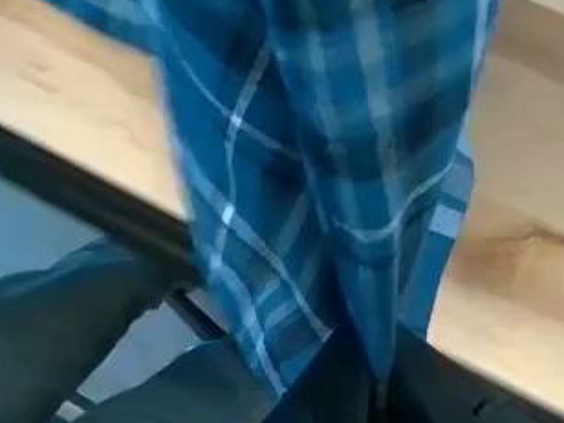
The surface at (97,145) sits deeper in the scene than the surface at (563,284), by 5 centimeters.
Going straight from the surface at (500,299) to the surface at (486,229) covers 2 centimeters.
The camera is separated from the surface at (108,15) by 17 centimeters.
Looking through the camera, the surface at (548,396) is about 16 centimeters away.
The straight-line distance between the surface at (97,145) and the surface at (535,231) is 13 centimeters.
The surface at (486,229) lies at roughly 15 centimeters from the camera.
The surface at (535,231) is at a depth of 14 centimeters.
